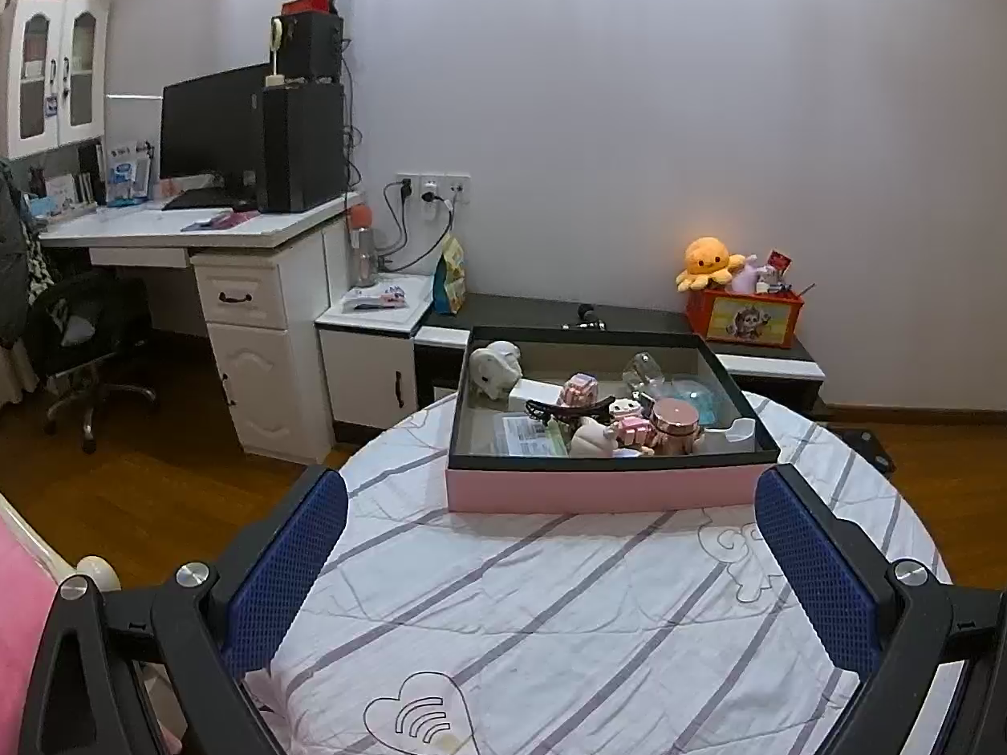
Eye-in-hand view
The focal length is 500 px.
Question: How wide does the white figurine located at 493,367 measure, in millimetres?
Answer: about 53 millimetres

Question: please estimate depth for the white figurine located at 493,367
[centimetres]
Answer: about 51.2 centimetres

